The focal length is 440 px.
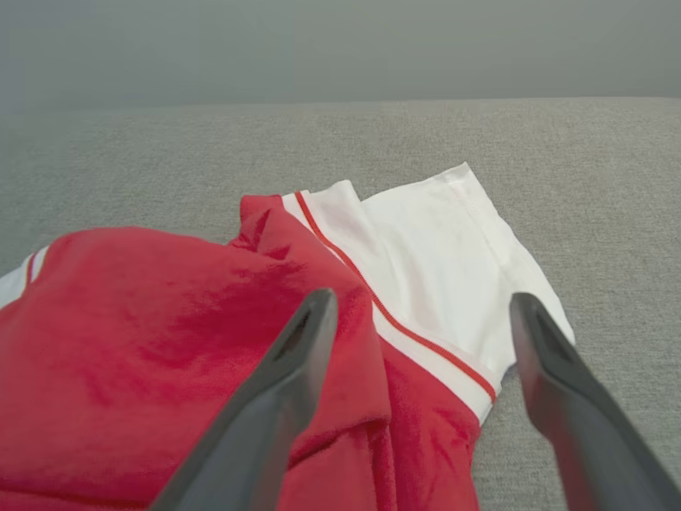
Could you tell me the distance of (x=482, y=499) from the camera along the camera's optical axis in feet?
0.477

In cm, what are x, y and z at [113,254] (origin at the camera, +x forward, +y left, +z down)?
(16.6, 7.9, 0.0)

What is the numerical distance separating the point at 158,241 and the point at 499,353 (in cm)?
13.8

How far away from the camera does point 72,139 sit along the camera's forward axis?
1.253 ft

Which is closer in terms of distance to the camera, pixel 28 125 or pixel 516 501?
pixel 516 501

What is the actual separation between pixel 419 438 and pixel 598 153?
247 mm

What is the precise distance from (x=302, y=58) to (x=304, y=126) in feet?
0.897

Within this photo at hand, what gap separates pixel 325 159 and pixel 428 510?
0.233 m

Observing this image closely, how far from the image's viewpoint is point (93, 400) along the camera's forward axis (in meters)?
0.147

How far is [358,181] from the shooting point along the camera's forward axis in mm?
286

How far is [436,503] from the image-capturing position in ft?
0.430

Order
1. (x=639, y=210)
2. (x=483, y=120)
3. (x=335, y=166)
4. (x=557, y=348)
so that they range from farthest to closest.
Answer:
(x=483, y=120) > (x=335, y=166) > (x=639, y=210) > (x=557, y=348)

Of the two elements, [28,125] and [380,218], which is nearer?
[380,218]

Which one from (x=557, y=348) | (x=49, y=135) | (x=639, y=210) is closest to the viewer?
(x=557, y=348)

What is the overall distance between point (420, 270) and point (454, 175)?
0.282 ft

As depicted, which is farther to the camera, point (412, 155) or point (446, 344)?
point (412, 155)

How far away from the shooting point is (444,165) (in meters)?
0.289

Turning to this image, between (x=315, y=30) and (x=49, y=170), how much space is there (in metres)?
0.350

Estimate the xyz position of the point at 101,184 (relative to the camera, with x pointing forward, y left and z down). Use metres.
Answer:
(0.316, 0.158, -0.047)

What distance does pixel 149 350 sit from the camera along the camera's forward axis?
0.505ft

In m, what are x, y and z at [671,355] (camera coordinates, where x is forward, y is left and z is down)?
(0.170, -0.145, 0.044)

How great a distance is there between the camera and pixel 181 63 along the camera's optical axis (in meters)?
0.631

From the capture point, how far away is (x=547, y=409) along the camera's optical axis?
0.248 feet
